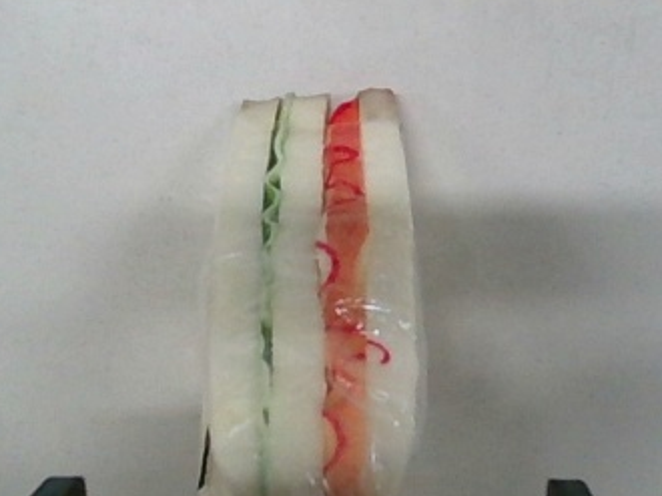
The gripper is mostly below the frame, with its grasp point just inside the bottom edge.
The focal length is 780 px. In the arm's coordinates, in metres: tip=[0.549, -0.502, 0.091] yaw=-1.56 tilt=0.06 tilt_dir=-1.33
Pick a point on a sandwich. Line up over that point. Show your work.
Sandwich: pixel (311, 382)
Spot straight below the gripper: (322, 490)
Gap right in the image ≈ -0.002 m
Gap up in the image ≈ 0.020 m
Image right, in the arm's axes = (cos(yaw), sin(yaw)) = (cos(-1.56), sin(-1.56)) = (0.011, -1.000)
Image up, in the arm's axes = (-sin(yaw), cos(yaw)) = (1.000, 0.011)
Move = gap right × image right + gap up × image up = -0.002 × (0.011, -1.000) + 0.020 × (1.000, 0.011) = (0.020, 0.002) m
Goal = tip + move = (0.549, -0.502) + (0.020, 0.002) = (0.569, -0.500) m
Length of the move = √(0.020² + 0.002²) = 0.02010 m
Already lined up (within 0.02 m)? 0.02010 ≥ 0.02, so no
